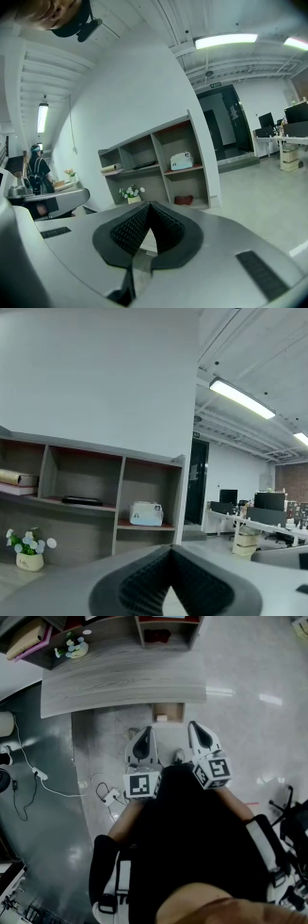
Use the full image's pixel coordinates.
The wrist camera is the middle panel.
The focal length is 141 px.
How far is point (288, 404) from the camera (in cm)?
199.9
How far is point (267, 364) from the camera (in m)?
1.354
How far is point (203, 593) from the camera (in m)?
0.071
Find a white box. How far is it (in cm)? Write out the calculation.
Pixel: (148, 513)
Opposite edges: (130, 512), (163, 515)
Size in the image = √((163 - 130)² + (515 - 512)²) = 33 px
Actual size ≈ 13.7 cm
Distance from the camera = focal length × actual size / size in the image = 141 × 13.7 / 33 = 58.5 cm
